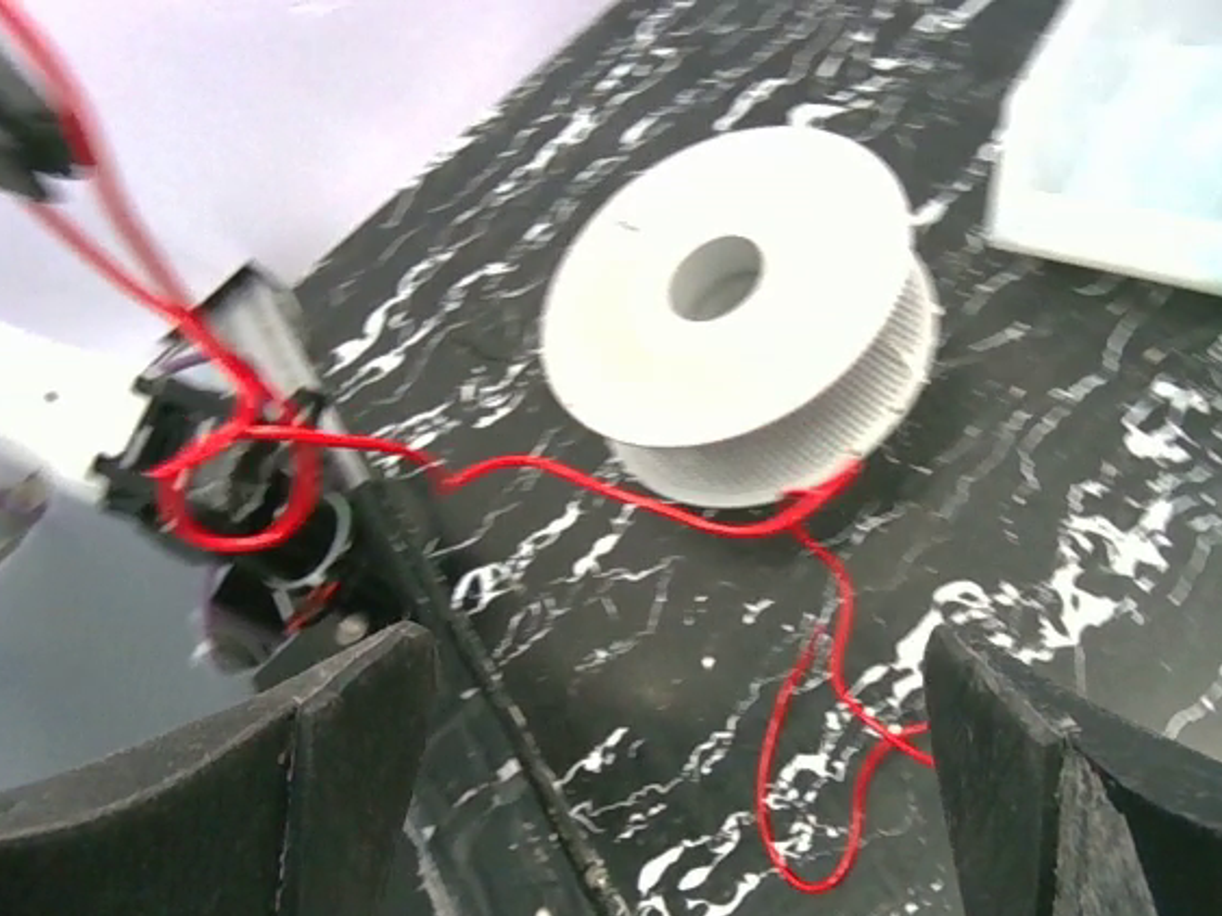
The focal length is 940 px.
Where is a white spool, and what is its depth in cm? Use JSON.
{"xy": [663, 331], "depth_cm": 47.5}
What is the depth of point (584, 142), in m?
0.682
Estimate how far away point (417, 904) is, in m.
0.463
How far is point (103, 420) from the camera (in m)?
0.460
